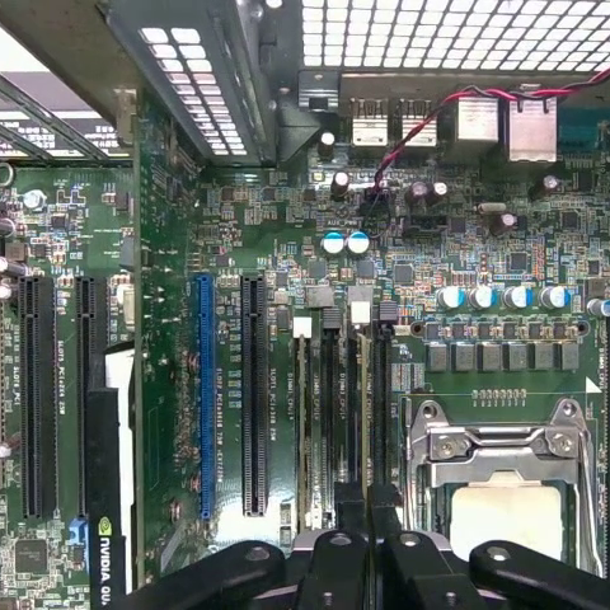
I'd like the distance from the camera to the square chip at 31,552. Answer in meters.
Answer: I'd say 0.191 m.
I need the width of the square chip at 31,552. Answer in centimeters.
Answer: Maybe 1.2 cm.
